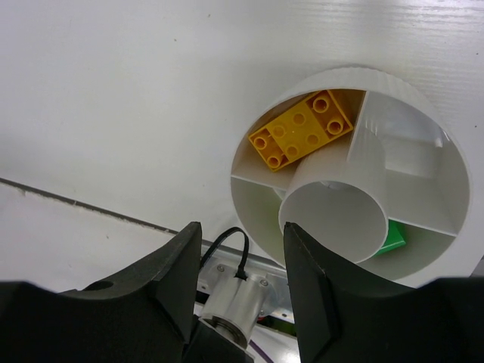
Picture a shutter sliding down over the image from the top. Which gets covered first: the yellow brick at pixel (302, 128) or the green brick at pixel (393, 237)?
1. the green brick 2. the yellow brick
2
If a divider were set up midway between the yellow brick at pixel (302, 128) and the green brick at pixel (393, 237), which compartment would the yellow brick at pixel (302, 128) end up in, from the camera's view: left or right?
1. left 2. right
1
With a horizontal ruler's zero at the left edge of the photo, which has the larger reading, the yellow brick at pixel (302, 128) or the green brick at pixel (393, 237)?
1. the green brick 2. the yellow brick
1
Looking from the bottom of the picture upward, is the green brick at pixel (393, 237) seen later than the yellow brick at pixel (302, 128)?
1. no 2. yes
1
